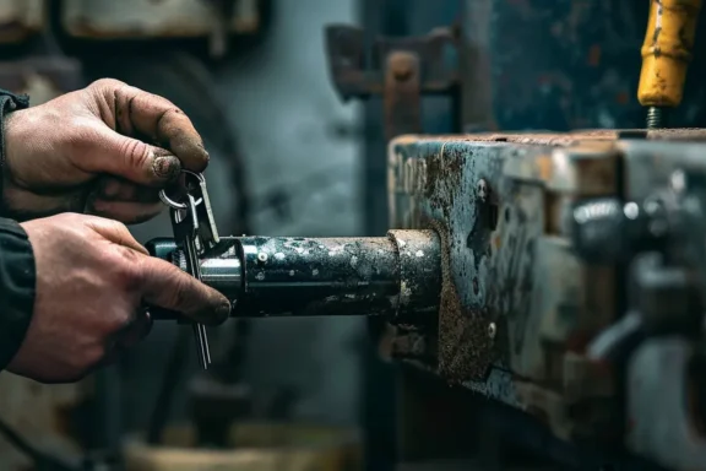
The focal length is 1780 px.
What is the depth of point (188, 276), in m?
1.132
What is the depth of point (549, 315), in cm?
101.3
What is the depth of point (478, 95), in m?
1.622
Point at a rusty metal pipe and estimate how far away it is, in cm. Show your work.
Location: (325, 274)
Opposite edges: (151, 254), (440, 279)
Size in the image = √((440 − 151)² + (279 − 254)²) = 290 px
Real size ≈ 19.0 cm
Distance from the camera = focal length × real size / size in the image = 1780 × 19.0 / 290 = 116.6 cm
